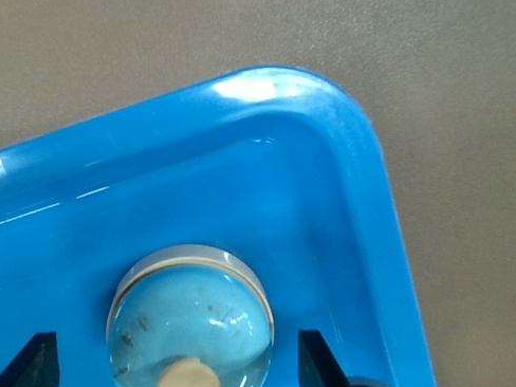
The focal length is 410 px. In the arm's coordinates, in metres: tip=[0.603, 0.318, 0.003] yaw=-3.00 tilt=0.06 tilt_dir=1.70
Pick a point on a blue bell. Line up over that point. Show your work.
Blue bell: pixel (188, 347)
Going straight down, the gripper lands at: (177, 338)
Gap right in the picture ~ 0.006 m
Gap up in the picture ~ 0.015 m, after correcting for the viewing angle (in raw pixels, the point is below the landing spot)
Picture right, in the arm's axes = (cos(yaw), sin(yaw)) = (cos(-3.00), sin(-3.00)) = (-0.990, -0.141)
Picture up, in the arm's axes = (-sin(yaw), cos(yaw)) = (0.141, -0.990)
Move = gap right * picture right + gap up * picture up = 0.006 * (-0.990, -0.141) + 0.015 * (0.141, -0.990) = (-0.004, -0.016) m
New position = tip + move = (0.603, 0.318) + (-0.004, -0.016) = (0.599, 0.302) m
Distance to move = sqrt((-0.004)**2 + (-0.016)**2) = 0.016 m
Lined up before moving (within 0.02 m)? 0.016 < 0.02, so yes
